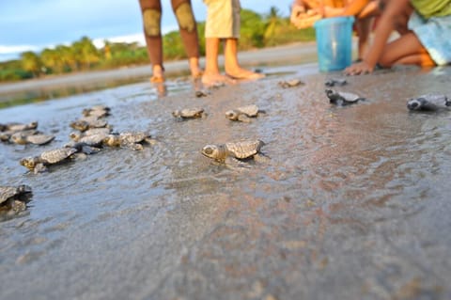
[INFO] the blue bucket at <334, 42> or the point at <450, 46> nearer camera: point at <450, 46>
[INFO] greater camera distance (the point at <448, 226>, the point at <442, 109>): point at <442, 109>
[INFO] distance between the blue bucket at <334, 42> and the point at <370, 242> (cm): 149.5
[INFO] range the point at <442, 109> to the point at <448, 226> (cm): 44.0
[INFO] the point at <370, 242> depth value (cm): 64.1
